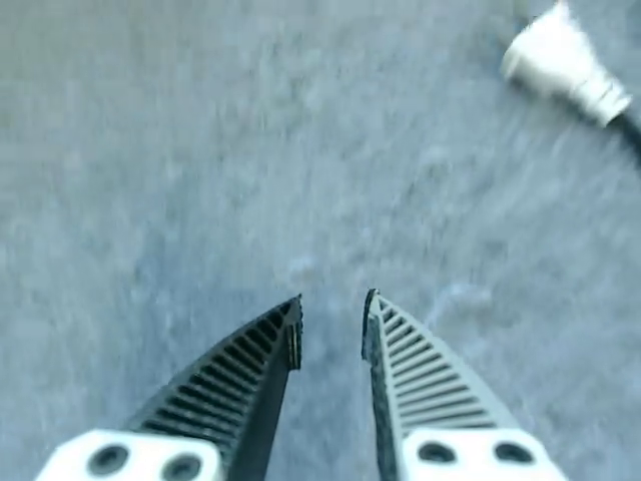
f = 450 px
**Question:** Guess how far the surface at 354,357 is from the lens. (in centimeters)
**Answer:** 15.2 cm.

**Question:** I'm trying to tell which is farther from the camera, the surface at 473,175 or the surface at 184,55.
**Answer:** The surface at 184,55.

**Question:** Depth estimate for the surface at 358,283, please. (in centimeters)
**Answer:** 15.8 cm.

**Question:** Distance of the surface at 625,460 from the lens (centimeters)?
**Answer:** 11.9 cm.

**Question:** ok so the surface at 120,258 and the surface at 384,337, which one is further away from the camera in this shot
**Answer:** The surface at 120,258.

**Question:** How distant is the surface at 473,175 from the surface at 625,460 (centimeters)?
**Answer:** 9.3 cm.

